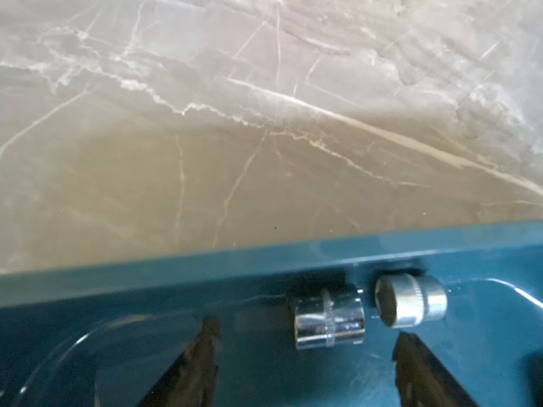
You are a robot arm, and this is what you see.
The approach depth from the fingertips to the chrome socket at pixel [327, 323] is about 9 mm.
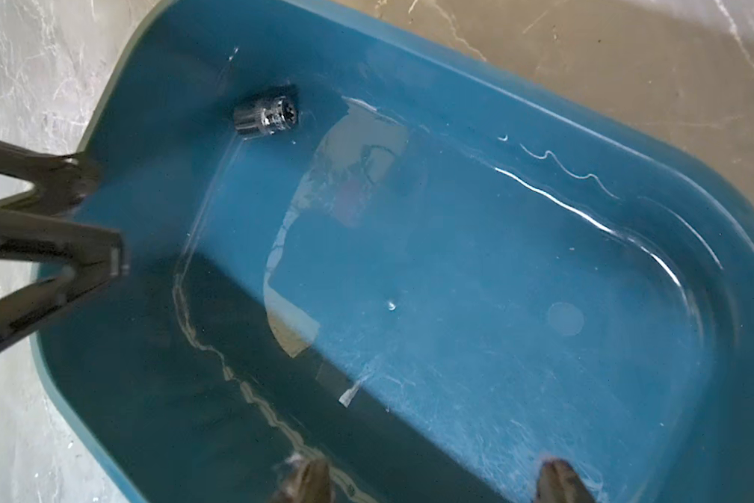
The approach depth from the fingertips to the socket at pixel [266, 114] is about 158 mm.
